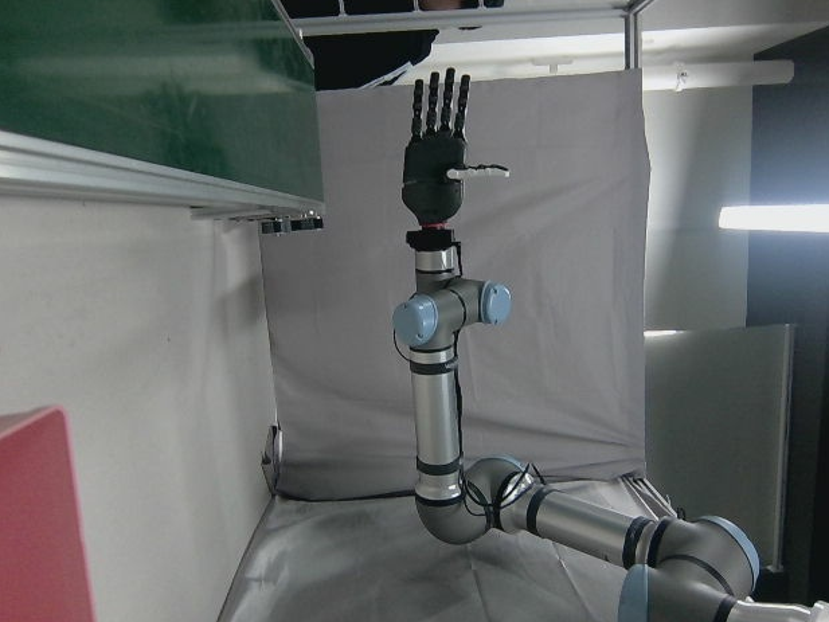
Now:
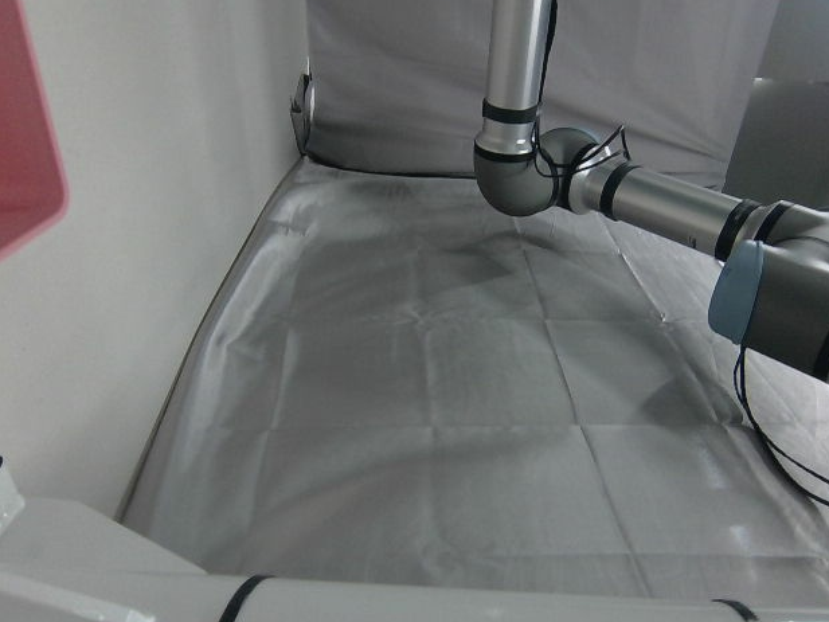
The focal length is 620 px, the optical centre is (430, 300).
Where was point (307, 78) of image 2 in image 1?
[275, 429]
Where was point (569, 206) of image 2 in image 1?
[502, 528]
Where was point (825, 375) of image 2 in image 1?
out of view
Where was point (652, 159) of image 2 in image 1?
[578, 455]
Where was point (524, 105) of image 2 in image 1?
[448, 459]
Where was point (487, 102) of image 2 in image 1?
[418, 459]
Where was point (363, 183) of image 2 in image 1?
[328, 518]
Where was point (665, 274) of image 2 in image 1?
[600, 577]
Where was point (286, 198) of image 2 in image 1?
[259, 549]
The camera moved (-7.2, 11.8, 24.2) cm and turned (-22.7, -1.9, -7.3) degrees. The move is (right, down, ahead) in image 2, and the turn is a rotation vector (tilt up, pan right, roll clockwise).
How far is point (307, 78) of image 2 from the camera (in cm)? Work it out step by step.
In image 1: (275, 429)
Lens distortion: small
Corrected for the turn = (275, 429) rotated by (22.7, 1.9, 7.3) degrees = (297, 161)
Shift in y = 161 - 78 = 83 px
Pixels from centre = 161 - 300 = -139 px
Depth = (focal length * move down - pixels from centre * move ahead) / shift = (620 * 11.8 - (-139) * 24.2) / 83 = (7316 - (-3363.8)) / 83 = 10679.8 / 83 = 128.7 cm
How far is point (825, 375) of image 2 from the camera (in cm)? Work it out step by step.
In image 1: out of view, so can't triangulate
Estimated depth: about 66.2 cm
